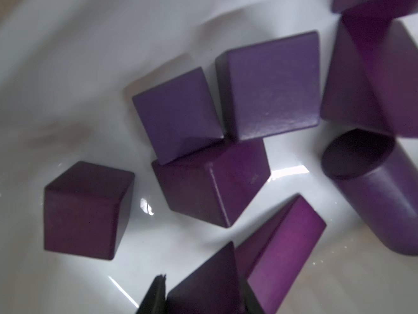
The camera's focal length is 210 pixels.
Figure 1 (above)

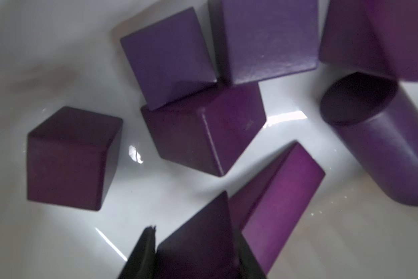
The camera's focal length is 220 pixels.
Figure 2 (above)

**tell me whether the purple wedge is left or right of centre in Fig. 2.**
right

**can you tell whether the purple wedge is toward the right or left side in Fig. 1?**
right

